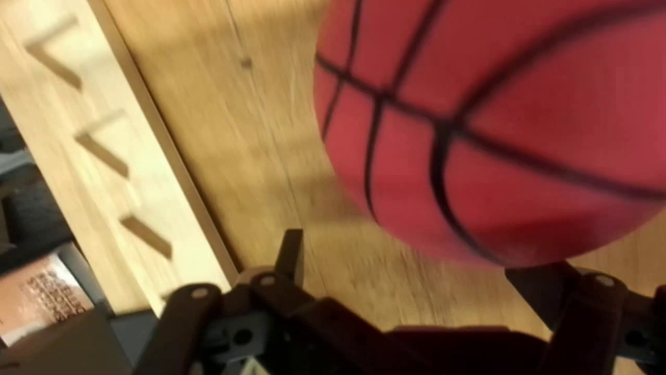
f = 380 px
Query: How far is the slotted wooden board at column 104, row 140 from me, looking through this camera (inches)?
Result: 8.1 in
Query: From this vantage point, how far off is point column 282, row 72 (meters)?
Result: 0.195 m
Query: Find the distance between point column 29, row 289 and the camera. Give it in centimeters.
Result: 71.0 cm
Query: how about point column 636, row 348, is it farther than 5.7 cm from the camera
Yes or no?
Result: Yes
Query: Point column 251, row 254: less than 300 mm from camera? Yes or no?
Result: Yes
